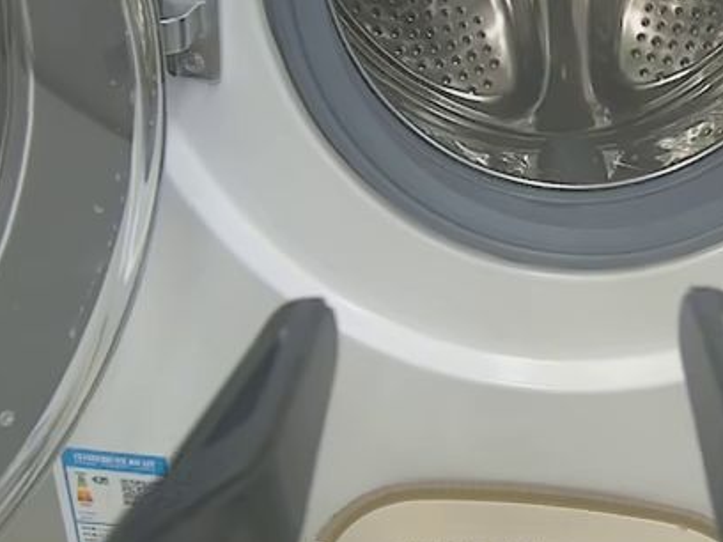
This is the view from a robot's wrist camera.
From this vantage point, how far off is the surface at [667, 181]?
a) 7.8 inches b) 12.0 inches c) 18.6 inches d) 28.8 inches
c) 18.6 inches
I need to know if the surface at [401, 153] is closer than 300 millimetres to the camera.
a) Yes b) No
b) No
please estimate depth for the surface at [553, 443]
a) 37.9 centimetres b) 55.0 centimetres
b) 55.0 centimetres
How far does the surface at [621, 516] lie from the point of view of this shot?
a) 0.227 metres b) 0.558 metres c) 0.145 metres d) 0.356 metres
b) 0.558 metres
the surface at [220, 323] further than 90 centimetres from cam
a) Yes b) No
b) No
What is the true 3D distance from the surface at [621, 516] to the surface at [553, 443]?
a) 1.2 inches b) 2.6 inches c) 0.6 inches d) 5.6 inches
b) 2.6 inches
